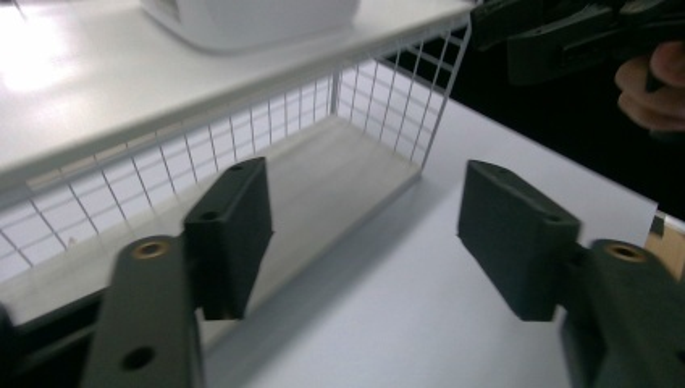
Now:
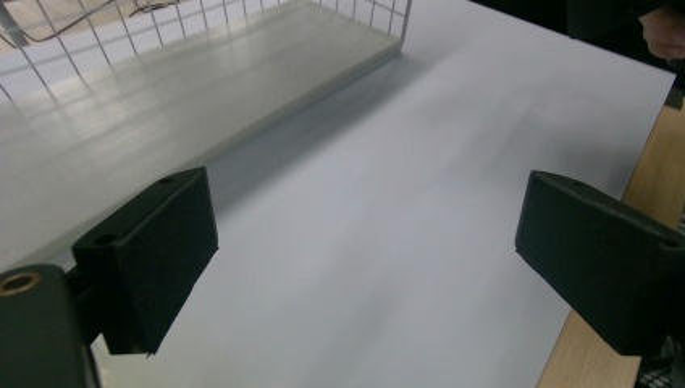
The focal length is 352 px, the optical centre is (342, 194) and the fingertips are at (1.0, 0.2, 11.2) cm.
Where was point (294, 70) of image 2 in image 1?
[332, 202]
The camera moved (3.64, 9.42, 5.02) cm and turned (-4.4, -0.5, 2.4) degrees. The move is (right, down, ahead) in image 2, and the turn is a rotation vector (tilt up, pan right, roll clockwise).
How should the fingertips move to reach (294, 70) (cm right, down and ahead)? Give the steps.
Match in image 1: (332, 202)
Lens distortion: small
Corrected for the turn = (332, 202) rotated by (4.4, 0.5, -2.4) degrees = (335, 175)
Shift in y = 175 − 70 = 105 px
Pixels from centre = 175 − 194 = -19 px
Depth = (focal length × move down − pixels from centre × move ahead) / shift = (352 × 9.42 − (-19) × 5.02) / 105 = (3315.84 − (-95.38)) / 105 = 3411.22 / 105 = 32.5 cm
Right of the camera = (x − centre x) × depth / focal length = (294 − 342) × 32.5 / 352 = -4.4 cm
Down from the camera = (y − centre y) × depth / focal length = (70 − 194) × 32.5 / 352 = -11.4 cm
From the fingertips = (right, down, depth) − fingertips = (-4.4, -11.4, 32.5) − (1.0, 0.2, 11.2) = (-5.4, -11.6, 21.3) cm
Is that point where the fingertips would close? no
